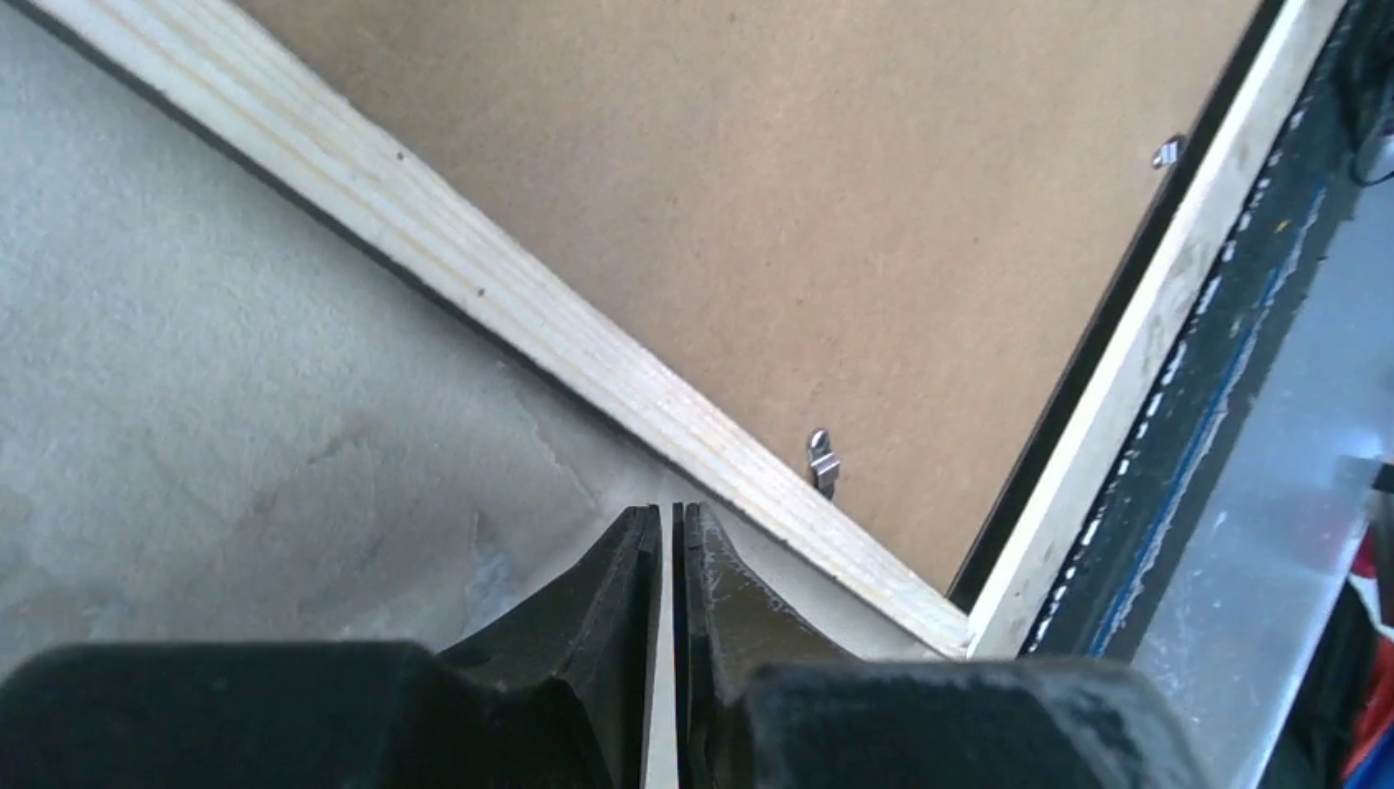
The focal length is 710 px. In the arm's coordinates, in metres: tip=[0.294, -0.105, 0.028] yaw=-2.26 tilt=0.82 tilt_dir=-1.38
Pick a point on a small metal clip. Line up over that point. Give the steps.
Small metal clip: at (822, 462)
Going straight down, the gripper lands at: (625, 492)
Error right in the image ≈ 0.056 m
Error up in the image ≈ 0.000 m
Image right, in the arm's axes = (cos(yaw), sin(yaw)) = (cos(-2.26), sin(-2.26)) = (-0.636, -0.772)
Image up, in the arm's axes = (-sin(yaw), cos(yaw)) = (0.772, -0.636)
Move = error right × image right + error up × image up = 0.056 × (-0.636, -0.772) + 0.000 × (0.772, -0.636) = (-0.036, -0.043) m
Goal = tip + move = (0.294, -0.105) + (-0.036, -0.043) = (0.258, -0.148) m
Distance to move = √((-0.036)² + (-0.043)²) = 0.056 m
Lined up to begin with (within 0.02 m)? 0.056 ≥ 0.02, so no
